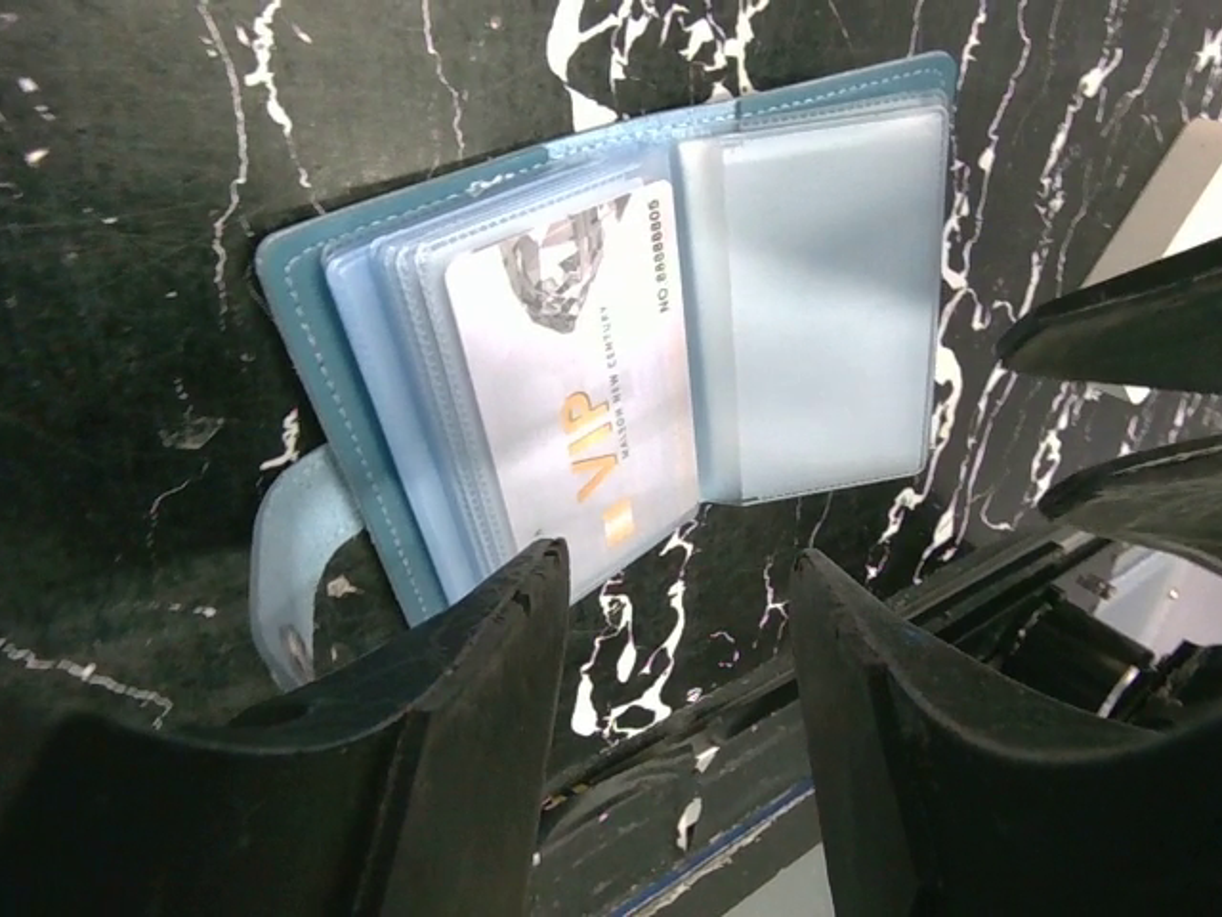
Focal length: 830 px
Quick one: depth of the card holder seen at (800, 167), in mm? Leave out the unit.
175
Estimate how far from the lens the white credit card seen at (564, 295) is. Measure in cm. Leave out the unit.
16.0
